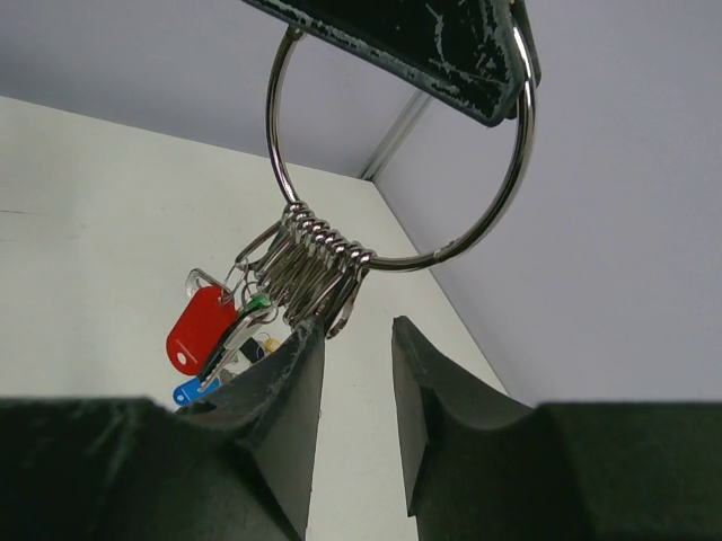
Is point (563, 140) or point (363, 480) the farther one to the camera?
point (563, 140)

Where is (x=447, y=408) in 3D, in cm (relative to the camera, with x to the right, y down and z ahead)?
(1.4, 2.3, 7.3)

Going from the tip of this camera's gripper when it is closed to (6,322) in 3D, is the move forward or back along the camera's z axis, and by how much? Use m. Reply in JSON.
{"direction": "forward", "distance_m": 0.227}

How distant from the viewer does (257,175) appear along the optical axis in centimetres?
74.8

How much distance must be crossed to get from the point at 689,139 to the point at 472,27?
64.3 centimetres

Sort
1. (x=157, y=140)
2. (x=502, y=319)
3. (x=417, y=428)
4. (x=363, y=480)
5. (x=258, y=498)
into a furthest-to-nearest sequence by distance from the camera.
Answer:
1. (x=502, y=319)
2. (x=157, y=140)
3. (x=363, y=480)
4. (x=417, y=428)
5. (x=258, y=498)

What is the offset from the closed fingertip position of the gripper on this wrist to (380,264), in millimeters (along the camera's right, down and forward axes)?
(8, -21, 4)

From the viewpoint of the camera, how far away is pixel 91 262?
1.516 feet

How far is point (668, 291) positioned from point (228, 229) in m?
0.609

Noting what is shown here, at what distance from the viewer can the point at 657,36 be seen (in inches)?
23.70

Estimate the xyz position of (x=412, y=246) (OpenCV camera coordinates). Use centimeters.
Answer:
(9.9, -5.5, 88.1)

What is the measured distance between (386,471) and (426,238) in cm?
51.0

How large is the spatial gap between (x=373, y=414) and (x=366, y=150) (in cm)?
62.7

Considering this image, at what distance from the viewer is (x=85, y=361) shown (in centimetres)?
39.2

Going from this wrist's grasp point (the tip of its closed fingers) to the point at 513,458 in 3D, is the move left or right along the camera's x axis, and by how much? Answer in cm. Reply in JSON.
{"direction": "right", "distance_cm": 1.6}

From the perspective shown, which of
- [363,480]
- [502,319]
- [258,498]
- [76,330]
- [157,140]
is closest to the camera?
[258,498]

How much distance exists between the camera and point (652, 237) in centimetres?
60.4

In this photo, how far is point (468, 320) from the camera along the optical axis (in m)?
0.816

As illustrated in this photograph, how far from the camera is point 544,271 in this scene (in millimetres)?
715

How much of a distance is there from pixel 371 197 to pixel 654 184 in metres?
0.508

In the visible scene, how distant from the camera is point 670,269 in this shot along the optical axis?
587mm

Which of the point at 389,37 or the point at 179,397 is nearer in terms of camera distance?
the point at 389,37

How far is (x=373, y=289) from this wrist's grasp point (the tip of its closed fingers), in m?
0.566

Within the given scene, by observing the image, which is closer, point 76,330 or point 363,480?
point 76,330

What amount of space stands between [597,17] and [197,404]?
2.669ft

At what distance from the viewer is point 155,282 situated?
490 mm

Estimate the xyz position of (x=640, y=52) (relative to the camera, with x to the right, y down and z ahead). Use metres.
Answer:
(0.395, -0.315, 0.617)
